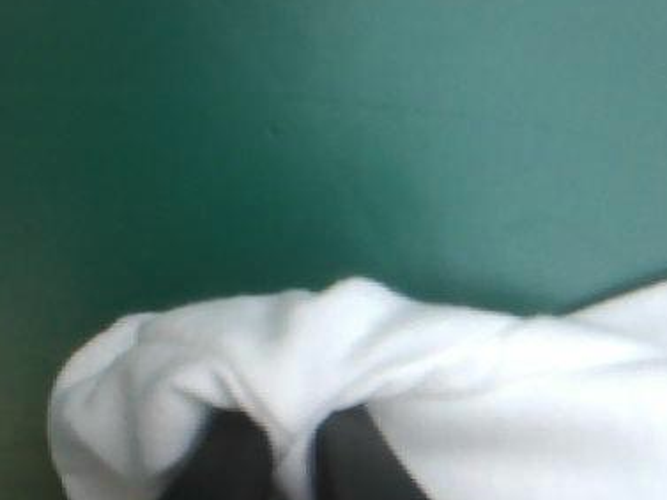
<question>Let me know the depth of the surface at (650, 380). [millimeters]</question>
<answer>133 millimeters</answer>
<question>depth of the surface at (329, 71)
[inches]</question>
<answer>6.0 inches</answer>
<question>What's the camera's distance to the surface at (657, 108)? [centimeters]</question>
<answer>15.3 centimeters</answer>
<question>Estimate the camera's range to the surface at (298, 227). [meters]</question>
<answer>0.154 meters</answer>
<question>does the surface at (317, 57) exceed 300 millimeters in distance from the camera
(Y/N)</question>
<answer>N</answer>
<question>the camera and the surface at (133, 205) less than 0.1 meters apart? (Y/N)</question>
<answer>N</answer>
